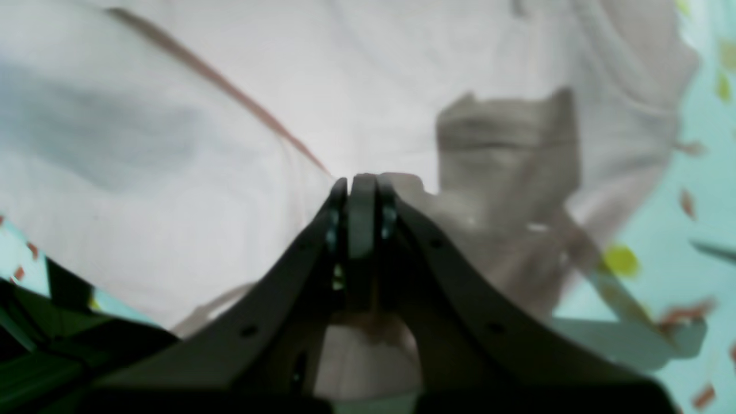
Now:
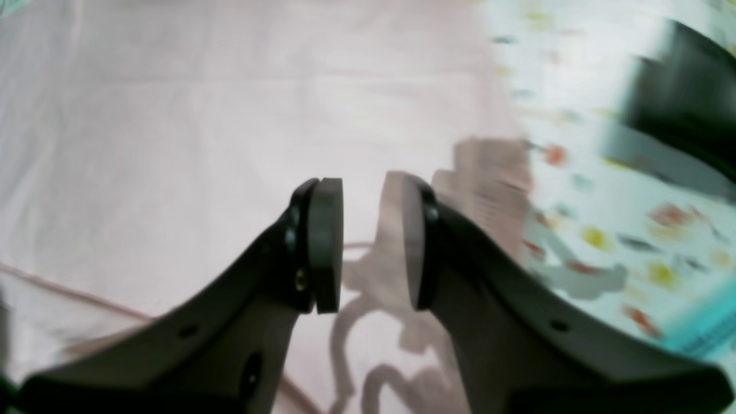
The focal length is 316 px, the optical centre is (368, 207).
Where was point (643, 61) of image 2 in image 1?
out of view
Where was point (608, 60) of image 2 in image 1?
out of view
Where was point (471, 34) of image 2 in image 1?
out of view
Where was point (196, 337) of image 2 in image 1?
on the gripper
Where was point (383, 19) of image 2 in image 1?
out of view
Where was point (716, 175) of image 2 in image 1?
out of view
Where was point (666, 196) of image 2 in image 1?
out of view
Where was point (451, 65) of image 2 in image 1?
out of view
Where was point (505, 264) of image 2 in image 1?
on the gripper
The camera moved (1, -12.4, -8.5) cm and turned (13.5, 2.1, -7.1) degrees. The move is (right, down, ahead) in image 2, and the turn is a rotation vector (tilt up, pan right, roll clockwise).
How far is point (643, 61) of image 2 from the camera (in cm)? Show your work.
Match in image 1: out of view, so can't triangulate
Estimated depth ≈ 18.1 cm
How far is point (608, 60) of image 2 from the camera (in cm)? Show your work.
Match in image 1: out of view, so can't triangulate
Estimated depth ≈ 18.5 cm
